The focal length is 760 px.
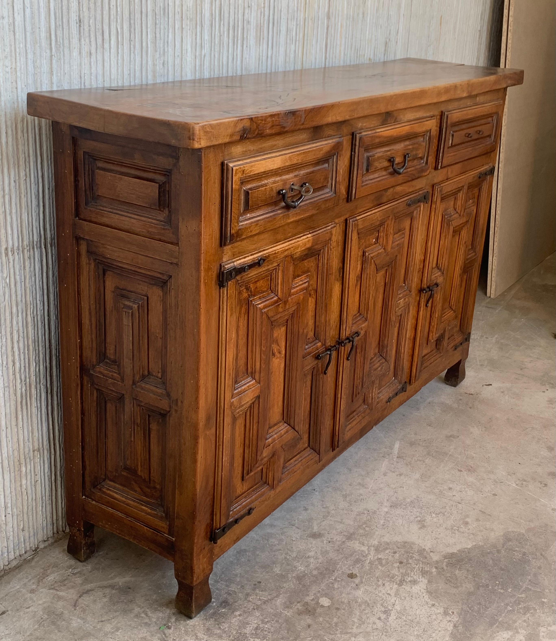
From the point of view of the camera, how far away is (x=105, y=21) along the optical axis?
1.85 metres

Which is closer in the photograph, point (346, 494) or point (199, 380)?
point (199, 380)

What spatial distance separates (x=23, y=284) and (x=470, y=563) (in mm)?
1413

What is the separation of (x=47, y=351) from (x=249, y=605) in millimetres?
828

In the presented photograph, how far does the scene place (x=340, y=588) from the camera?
6.57 ft

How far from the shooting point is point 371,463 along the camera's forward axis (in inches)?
102

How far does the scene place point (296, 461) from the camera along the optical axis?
6.95ft

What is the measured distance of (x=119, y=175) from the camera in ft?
5.26

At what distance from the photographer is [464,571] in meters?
2.10

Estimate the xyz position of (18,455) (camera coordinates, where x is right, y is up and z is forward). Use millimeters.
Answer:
(-667, -347, 1962)

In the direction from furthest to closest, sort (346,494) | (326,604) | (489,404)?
(489,404) > (346,494) > (326,604)

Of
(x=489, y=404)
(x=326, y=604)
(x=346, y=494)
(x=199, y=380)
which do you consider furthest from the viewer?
(x=489, y=404)

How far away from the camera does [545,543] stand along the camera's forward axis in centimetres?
223

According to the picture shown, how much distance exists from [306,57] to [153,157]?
121 cm

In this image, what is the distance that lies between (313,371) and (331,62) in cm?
121

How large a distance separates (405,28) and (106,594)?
2.37m

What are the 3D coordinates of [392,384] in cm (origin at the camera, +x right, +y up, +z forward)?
(39, -22, 257)

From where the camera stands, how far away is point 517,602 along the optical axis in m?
1.99

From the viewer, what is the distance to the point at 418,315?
8.52ft

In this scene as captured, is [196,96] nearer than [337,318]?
Yes

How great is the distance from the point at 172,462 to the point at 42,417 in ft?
1.47

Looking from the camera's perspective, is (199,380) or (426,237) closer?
(199,380)

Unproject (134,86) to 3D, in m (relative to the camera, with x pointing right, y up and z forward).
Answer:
(-0.35, 0.58, 1.89)
